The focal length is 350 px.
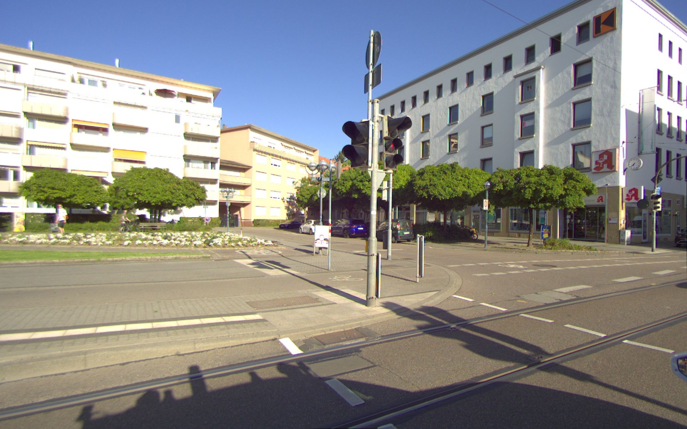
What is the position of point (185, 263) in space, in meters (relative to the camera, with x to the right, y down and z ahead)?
(-5.13, 1.42, 11.21)

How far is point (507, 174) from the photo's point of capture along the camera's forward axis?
20.8 meters

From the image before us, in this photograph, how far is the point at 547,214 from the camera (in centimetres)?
2883

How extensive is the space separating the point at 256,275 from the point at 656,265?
13.5 meters

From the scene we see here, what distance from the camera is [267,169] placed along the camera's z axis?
198 feet

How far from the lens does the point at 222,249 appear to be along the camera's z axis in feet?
48.8

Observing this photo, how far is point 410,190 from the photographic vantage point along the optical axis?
27397 mm

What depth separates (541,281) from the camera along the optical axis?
8.95 m

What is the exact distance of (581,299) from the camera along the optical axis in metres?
6.95

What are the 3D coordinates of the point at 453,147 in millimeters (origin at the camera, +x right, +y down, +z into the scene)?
(12829, -8055, 42214)

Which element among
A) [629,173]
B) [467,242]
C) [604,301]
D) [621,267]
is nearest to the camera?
[604,301]

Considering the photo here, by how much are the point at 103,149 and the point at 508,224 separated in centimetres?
4532

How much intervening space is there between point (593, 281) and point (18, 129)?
50.4 m

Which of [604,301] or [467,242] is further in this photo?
[467,242]

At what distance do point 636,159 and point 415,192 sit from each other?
49.9 feet

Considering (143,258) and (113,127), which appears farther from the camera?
(113,127)

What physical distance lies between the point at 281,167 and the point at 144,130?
24.3 m

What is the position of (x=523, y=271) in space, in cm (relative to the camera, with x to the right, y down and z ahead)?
(540, 160, 1074)

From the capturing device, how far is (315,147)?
74.8 meters

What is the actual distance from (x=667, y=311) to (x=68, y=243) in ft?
65.7

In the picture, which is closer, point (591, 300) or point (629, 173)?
point (591, 300)

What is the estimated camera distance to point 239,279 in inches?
337

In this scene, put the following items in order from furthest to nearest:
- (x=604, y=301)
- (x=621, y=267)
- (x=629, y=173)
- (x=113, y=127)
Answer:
1. (x=113, y=127)
2. (x=629, y=173)
3. (x=621, y=267)
4. (x=604, y=301)
